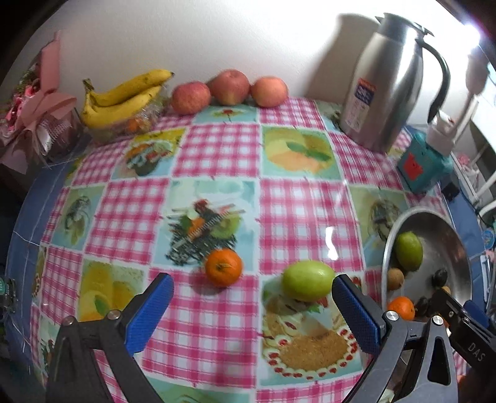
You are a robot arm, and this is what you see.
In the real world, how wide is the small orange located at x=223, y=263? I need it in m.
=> 0.035 meters.
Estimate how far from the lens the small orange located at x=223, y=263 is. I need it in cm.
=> 16.7 centimeters.
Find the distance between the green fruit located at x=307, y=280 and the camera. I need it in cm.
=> 15.3 centimeters.
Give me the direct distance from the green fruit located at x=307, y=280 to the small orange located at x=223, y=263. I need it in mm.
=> 76 millimeters.
